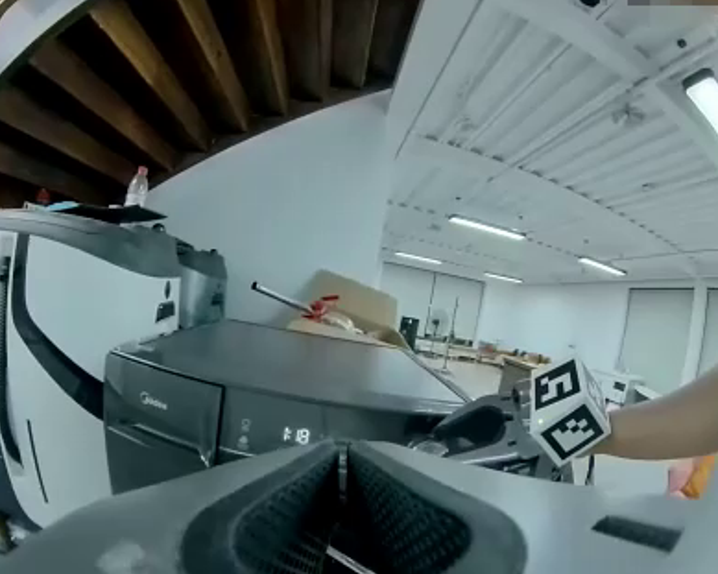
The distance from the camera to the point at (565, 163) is 220 centimetres.
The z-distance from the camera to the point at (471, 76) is 159 centimetres.
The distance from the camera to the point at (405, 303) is 513 centimetres.
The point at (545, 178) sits 256 centimetres from the camera.
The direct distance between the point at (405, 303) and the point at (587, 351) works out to 343 centimetres.
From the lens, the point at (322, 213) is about 178 centimetres away.
